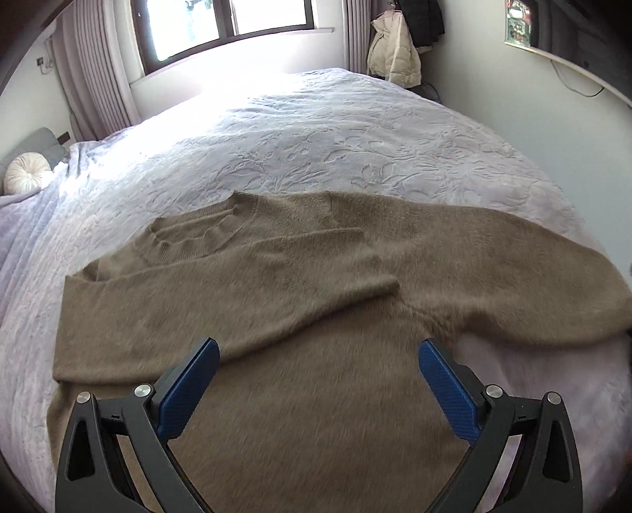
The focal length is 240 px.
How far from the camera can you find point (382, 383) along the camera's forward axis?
122 mm

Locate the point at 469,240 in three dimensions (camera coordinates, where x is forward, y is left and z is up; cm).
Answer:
(17.6, -12.7, 2.3)

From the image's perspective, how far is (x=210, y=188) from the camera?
288 mm

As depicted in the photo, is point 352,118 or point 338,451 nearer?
point 338,451

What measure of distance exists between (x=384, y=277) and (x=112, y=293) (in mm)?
280

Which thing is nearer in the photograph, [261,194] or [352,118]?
[261,194]

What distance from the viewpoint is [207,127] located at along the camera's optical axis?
49.3 centimetres

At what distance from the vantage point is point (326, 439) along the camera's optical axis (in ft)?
0.345

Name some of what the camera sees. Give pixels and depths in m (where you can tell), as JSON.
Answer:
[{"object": "brown sweater", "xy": [296, 299], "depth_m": 0.171}, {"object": "window", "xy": [221, 23]}, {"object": "lavender quilted bed", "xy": [355, 130], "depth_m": 0.336}]

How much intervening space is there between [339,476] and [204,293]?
0.545 ft

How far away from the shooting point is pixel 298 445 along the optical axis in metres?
0.104

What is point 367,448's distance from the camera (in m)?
0.099

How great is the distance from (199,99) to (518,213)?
1.242 m

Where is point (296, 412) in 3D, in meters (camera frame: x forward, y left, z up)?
(0.118, 0.012, -0.080)

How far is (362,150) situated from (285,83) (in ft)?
2.533

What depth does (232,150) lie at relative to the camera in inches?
13.47

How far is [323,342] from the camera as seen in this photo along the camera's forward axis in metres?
0.145

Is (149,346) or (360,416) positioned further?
(149,346)
